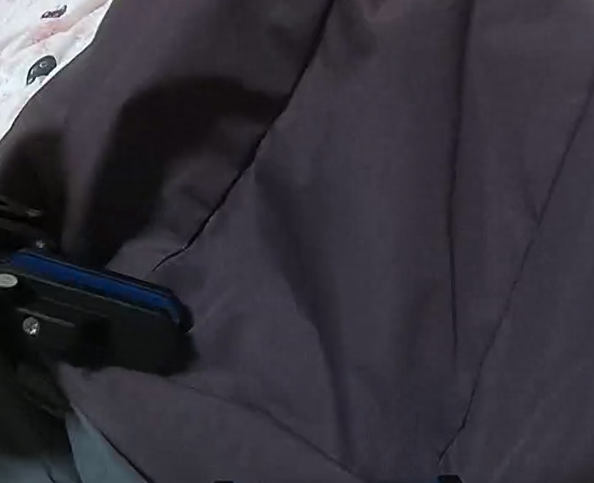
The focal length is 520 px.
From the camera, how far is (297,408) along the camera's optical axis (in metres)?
0.123

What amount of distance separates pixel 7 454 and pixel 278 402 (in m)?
0.099

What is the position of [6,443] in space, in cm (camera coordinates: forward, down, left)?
(14.6, 6.2, 10.1)

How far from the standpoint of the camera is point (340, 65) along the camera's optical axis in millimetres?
136

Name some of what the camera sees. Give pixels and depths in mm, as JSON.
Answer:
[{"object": "garment", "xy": [434, 173], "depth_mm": 115}]

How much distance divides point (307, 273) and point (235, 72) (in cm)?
6.3

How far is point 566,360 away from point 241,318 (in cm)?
8.5

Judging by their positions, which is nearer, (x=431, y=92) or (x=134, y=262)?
(x=431, y=92)

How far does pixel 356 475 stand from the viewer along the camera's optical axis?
0.109 m

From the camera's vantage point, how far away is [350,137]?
0.429ft

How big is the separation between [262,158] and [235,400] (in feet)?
0.222

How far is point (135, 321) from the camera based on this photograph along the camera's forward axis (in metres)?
0.129

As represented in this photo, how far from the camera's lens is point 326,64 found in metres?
0.139

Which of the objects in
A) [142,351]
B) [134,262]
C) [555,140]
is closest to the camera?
[555,140]

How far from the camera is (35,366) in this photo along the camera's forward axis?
137mm

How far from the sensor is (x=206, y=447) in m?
0.117

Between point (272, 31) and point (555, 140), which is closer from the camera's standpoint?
point (555, 140)

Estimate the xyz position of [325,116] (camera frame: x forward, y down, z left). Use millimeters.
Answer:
(137, -34, -7)
